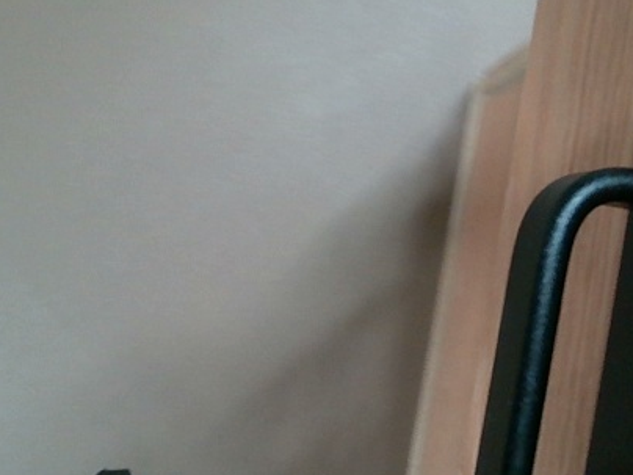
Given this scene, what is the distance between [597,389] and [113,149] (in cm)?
28.4

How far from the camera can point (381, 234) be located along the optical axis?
367mm

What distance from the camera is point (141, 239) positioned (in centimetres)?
35.2

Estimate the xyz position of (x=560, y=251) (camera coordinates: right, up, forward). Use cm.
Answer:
(4.8, -0.3, 11.7)

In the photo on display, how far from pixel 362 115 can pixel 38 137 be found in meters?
0.18

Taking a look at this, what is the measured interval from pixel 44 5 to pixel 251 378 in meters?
0.24

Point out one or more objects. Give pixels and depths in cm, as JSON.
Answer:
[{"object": "handle", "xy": [536, 337], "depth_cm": 11.5}]

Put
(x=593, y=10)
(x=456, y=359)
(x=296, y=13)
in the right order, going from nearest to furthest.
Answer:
1. (x=593, y=10)
2. (x=456, y=359)
3. (x=296, y=13)

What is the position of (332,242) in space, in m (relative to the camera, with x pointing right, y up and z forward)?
(0.010, -0.003, 0.364)

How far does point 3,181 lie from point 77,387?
0.12 metres

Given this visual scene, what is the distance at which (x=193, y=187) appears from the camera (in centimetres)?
35.4

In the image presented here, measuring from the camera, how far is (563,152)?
0.647ft

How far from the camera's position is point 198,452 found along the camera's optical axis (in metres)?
0.36

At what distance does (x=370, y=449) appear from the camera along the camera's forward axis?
0.37m

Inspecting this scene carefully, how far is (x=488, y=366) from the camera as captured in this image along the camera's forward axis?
0.23 m

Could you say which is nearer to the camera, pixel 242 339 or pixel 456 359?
pixel 456 359

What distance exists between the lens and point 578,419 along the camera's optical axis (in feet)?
0.53

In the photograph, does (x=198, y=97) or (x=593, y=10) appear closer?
(x=593, y=10)
